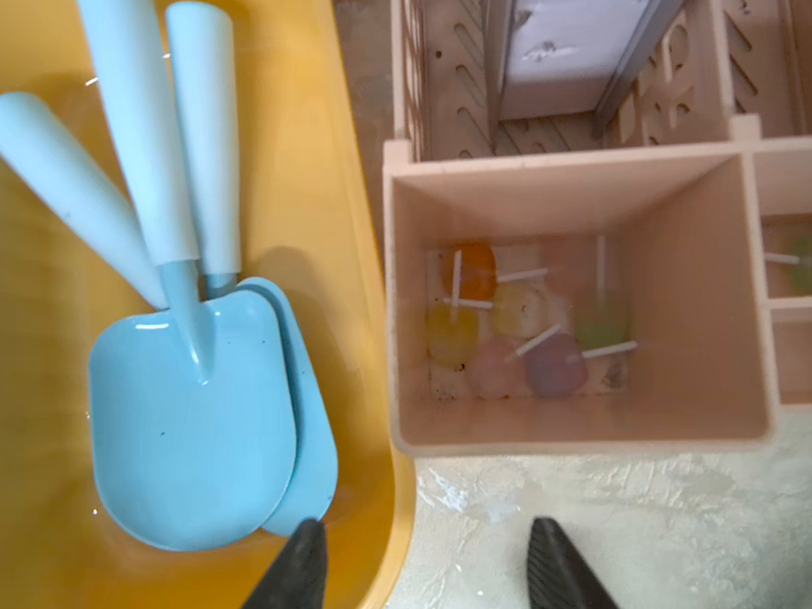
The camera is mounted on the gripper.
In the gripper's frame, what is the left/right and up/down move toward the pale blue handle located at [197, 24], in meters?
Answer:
0.089 m left, 0.095 m up.
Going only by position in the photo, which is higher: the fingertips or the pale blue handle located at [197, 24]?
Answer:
The pale blue handle located at [197, 24].
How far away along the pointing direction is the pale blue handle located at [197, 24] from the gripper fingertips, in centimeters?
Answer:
13.7 cm.
